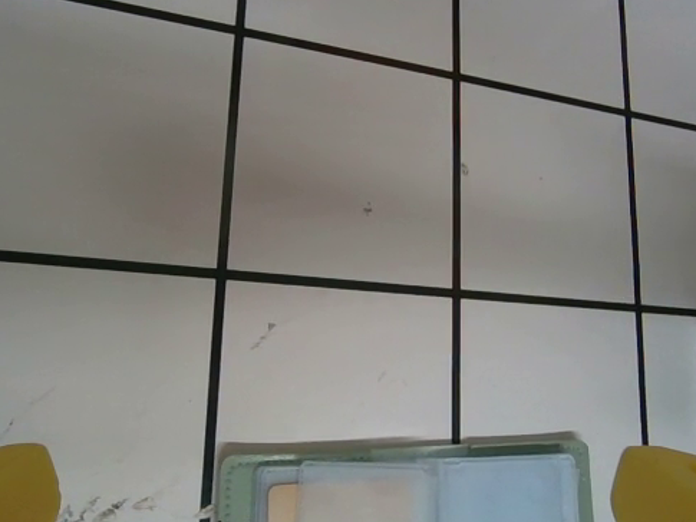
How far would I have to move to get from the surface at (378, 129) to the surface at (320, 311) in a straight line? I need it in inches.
3 inches

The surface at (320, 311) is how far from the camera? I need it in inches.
9 inches

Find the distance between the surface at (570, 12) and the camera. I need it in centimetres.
29 centimetres

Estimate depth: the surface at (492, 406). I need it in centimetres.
24 centimetres

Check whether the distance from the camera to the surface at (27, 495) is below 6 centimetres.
No

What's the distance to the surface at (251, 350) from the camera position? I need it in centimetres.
21 centimetres

